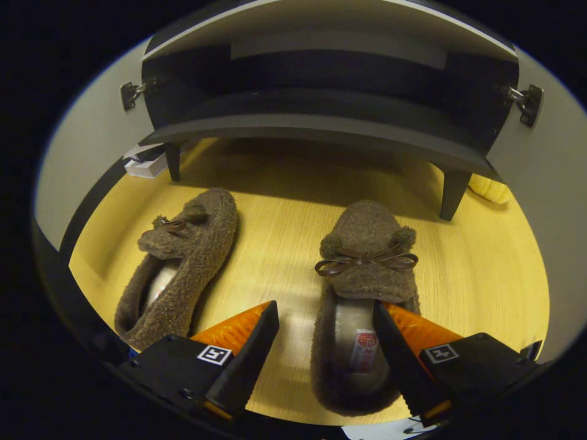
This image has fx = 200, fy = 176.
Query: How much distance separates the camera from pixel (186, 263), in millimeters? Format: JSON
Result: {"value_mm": 148}
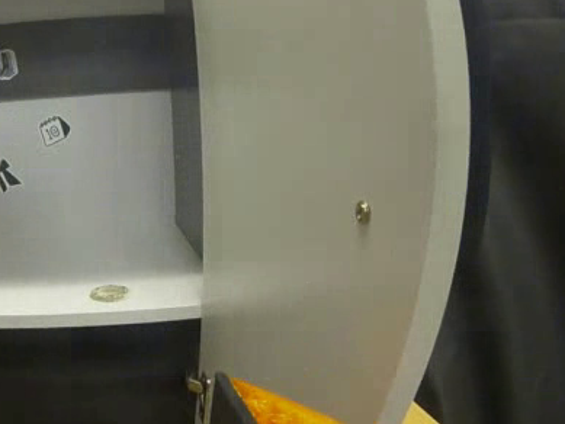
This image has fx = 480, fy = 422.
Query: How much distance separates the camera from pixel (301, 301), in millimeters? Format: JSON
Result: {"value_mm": 197}
